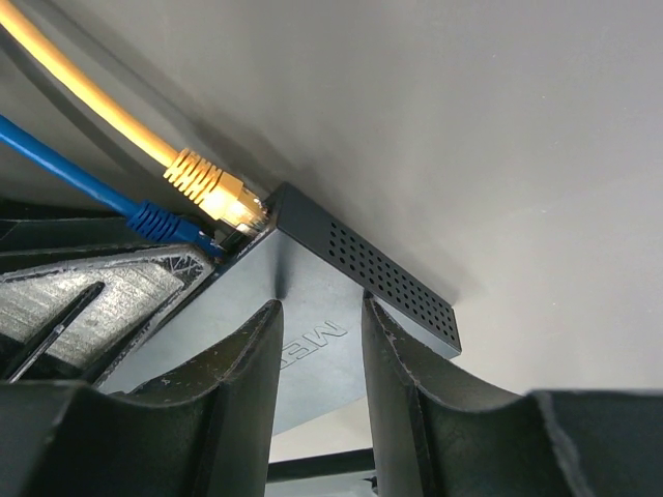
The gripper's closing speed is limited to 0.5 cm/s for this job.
How should I move, left or right, to get my gripper in line with the flat black box @ (x=383, y=273)?

Right.

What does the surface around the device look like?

It is a plain, smooth grey surface.

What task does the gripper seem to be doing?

It seems to be handling a small network device that has cables plugged into it.

Is 0.095 meters more than the distance from the fingertips to the little blue plastic plug @ (x=156, y=220)?

Yep.

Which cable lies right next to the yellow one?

A blue cable lies right next to the yellow one.

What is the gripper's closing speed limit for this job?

The closing speed limit is 0.5 cm/s.

